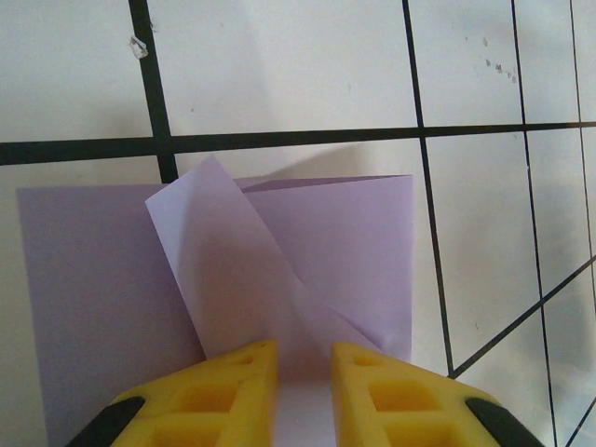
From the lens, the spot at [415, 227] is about 13.8 centimetres away.
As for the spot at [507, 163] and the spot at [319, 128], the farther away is the spot at [507, 163].
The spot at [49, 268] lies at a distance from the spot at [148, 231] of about 1.9 centimetres.
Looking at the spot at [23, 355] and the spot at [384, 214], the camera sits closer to the spot at [23, 355].
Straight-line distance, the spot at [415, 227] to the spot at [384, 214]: 2.8 centimetres.
